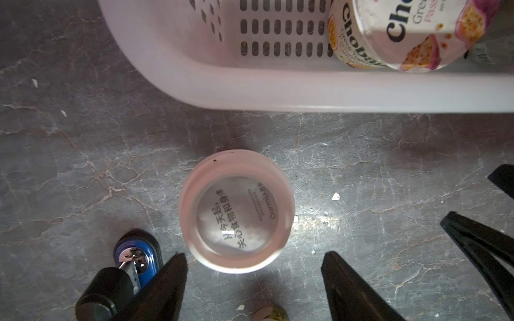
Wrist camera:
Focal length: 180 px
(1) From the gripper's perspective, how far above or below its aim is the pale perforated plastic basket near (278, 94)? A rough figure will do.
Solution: 8 centimetres up
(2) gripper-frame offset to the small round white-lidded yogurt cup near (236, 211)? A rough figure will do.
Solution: 1 centimetre to the left / 1 centimetre up / 3 centimetres forward
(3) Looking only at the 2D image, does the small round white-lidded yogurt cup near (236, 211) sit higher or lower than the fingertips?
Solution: higher
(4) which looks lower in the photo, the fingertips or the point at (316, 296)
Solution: the point at (316, 296)
